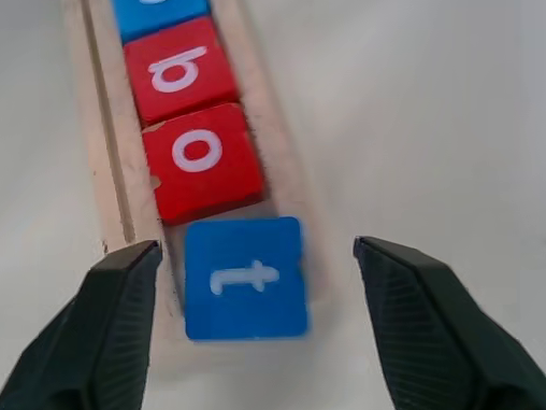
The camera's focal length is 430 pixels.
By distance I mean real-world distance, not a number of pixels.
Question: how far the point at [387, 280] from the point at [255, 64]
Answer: Roughly 8.3 cm.

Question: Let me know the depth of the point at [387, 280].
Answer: Roughly 8.7 cm.

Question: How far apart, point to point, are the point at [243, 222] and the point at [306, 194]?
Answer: Roughly 2.5 cm.

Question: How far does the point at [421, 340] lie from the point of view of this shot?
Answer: Roughly 7.1 cm.

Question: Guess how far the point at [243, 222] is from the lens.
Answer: Roughly 10.9 cm.

